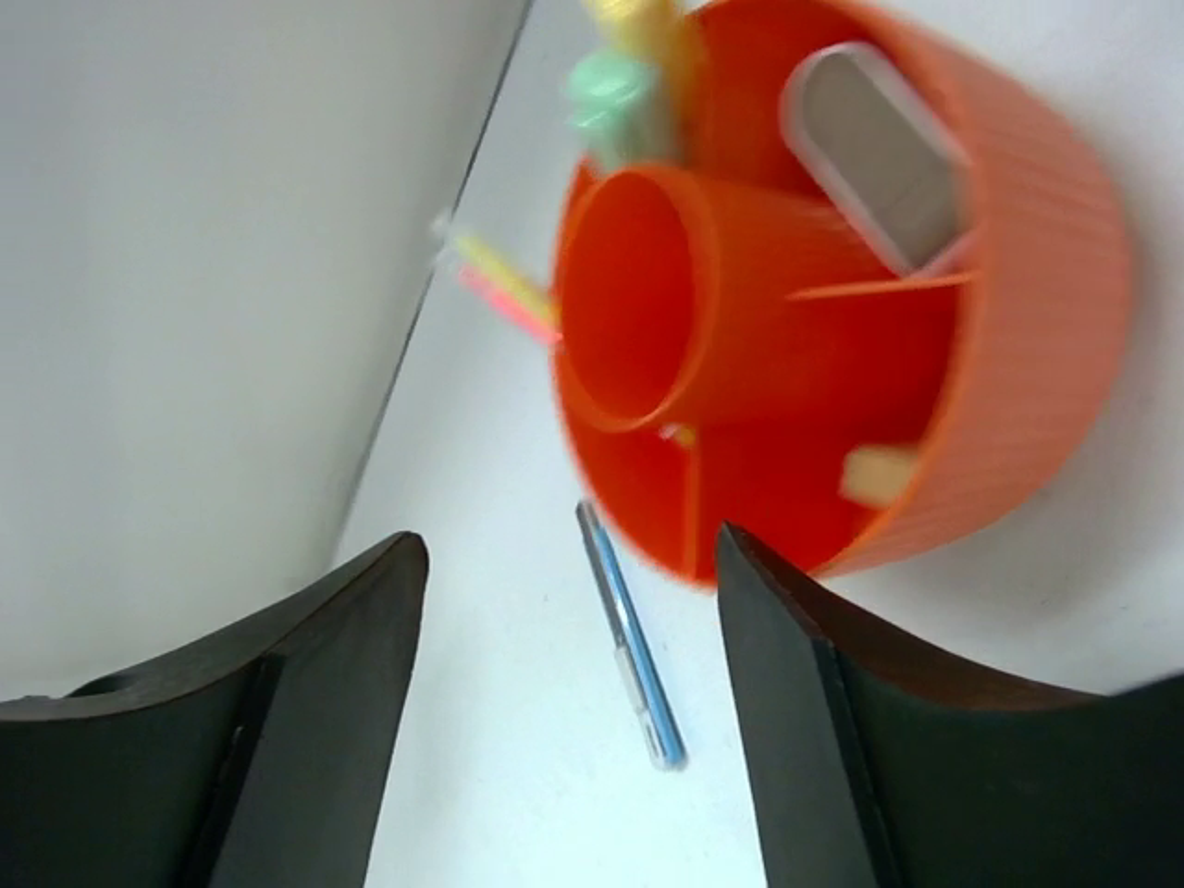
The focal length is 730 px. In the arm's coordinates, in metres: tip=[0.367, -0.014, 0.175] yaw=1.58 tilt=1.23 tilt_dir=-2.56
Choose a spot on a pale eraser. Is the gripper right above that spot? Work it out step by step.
Pale eraser: at (881, 474)
Spot straight below the gripper: (815, 526)
Gap right in the picture ≈ 0.015 m
Gap up in the picture ≈ 0.013 m
Picture right, in the arm's axes = (cos(yaw), sin(yaw)) = (cos(1.58), sin(1.58)) = (-0.009, 1.000)
Picture up, in the arm's axes = (-sin(yaw), cos(yaw)) = (-1.000, -0.009)
Move = gap right × picture right + gap up × picture up = 0.015 × (-0.009, 1.000) + 0.013 × (-1.000, -0.009) = (-0.013, 0.015) m
Target = tip + move = (0.367, -0.014) + (-0.013, 0.015) = (0.354, 0.001) m
Length of the move = √((-0.013)² + 0.015²) = 0.01985 m
Lined up (within 0.02 m)? 0.01985 < 0.02, so yes
